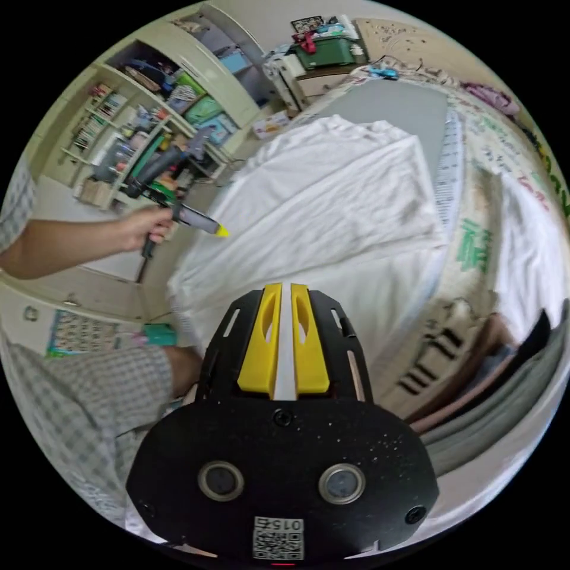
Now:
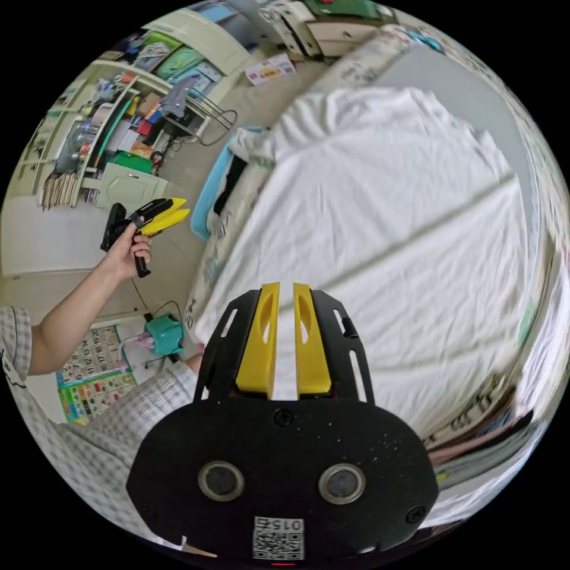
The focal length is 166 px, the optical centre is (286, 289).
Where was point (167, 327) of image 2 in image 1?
[162, 332]
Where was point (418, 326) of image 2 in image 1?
[278, 243]
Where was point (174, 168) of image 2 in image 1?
[193, 202]
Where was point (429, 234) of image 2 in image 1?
[289, 200]
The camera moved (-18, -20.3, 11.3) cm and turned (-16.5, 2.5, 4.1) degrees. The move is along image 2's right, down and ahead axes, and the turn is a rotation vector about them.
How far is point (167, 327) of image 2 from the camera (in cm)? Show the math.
Match in image 1: (162, 332)
Lens distortion: too large to triangulate
Estimated depth: about 113.2 cm
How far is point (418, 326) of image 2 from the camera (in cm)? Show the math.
Match in image 1: (278, 243)
Lens distortion: too large to triangulate
Estimated depth: about 14.5 cm
